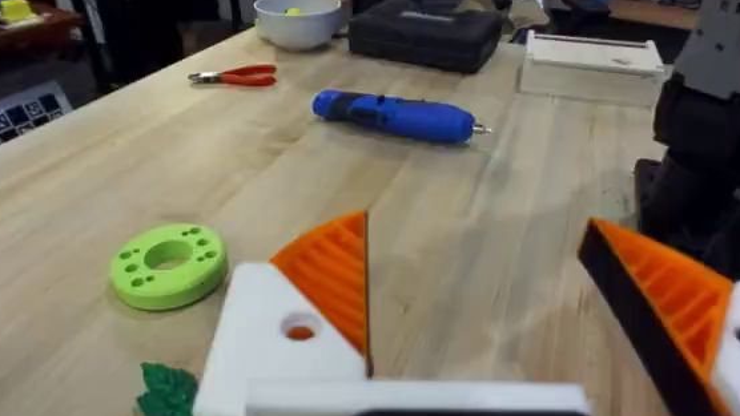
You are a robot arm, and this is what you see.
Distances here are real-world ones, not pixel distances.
how far apart the spot at (600, 19) and the spot at (320, 20)
Around 1.055 metres.
What distance is there between the spot at (7, 277) and the spot at (403, 311)?
Around 0.329 metres.
How far is the spot at (667, 15) away from the spot at (15, 116)?
Around 2.077 metres.
Give me the depth of the spot at (600, 19).
Around 1.477 metres.
How much distance separates the camera from the spot at (7, 277)?
Around 0.395 metres.
What distance separates the spot at (15, 116) from the camera?
Around 1.417 metres.
How far from the camera would you say the spot at (260, 273) is?
Around 0.149 metres.
Camera-to-spot at (320, 20) range?
Around 0.811 metres.
